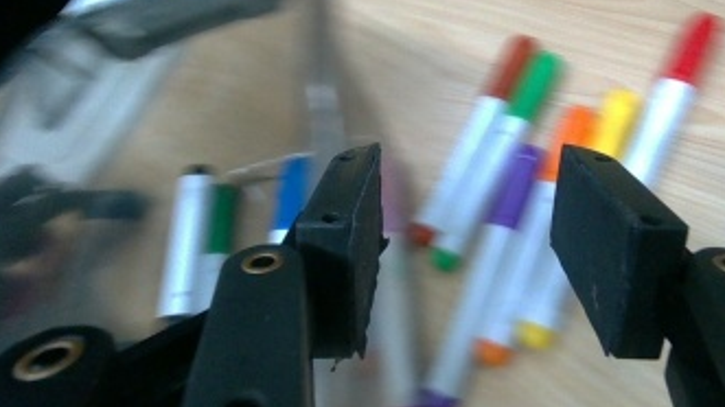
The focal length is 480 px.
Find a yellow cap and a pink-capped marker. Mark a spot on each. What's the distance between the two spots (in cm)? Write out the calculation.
Yellow cap: at (620, 101), depth ≈ 24.0 cm
Pink-capped marker: at (673, 95), depth ≈ 23.5 cm
Offset across the image ≈ 2.4 cm
Depth offset = 24.0 - 23.5 = 0.5 cm
Straight-line distance = √(offset across the image² + depth offset²) = √(2.4² + 0.5²) = 2.5 cm
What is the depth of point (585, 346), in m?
0.212
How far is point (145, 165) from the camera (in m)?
0.352
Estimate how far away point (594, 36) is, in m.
0.279
